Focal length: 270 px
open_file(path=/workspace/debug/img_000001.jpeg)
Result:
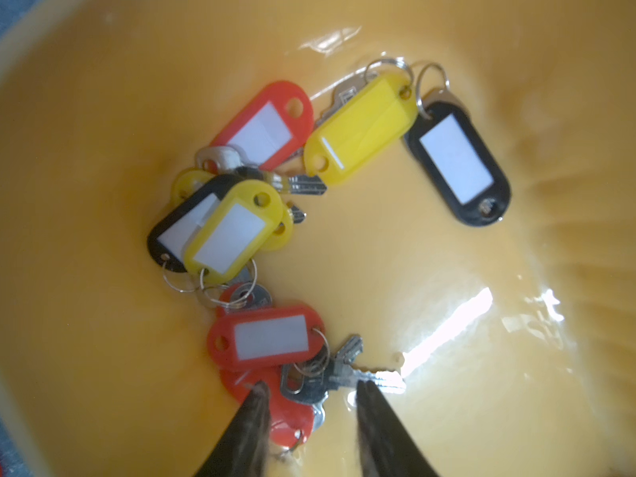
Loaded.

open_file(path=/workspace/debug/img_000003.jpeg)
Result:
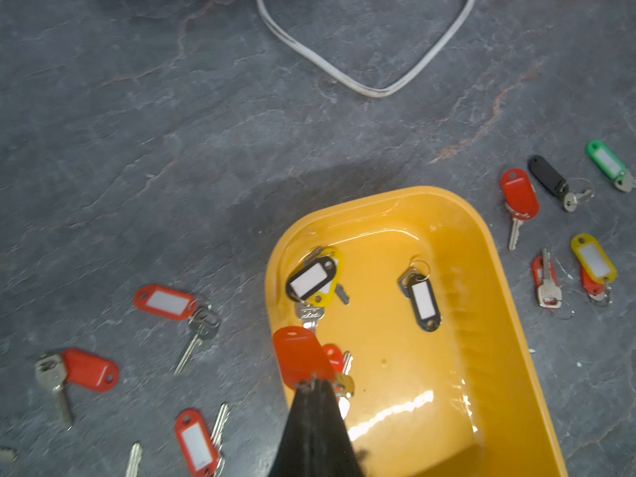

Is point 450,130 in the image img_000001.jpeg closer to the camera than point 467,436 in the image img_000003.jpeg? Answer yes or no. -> yes
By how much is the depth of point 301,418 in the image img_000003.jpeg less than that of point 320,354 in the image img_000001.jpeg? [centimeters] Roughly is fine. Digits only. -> 4
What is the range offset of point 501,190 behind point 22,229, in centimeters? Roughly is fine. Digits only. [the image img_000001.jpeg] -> 4
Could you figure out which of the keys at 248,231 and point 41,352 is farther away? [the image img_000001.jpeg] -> keys at 248,231
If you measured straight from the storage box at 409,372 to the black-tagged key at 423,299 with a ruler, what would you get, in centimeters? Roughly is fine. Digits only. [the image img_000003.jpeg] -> 6
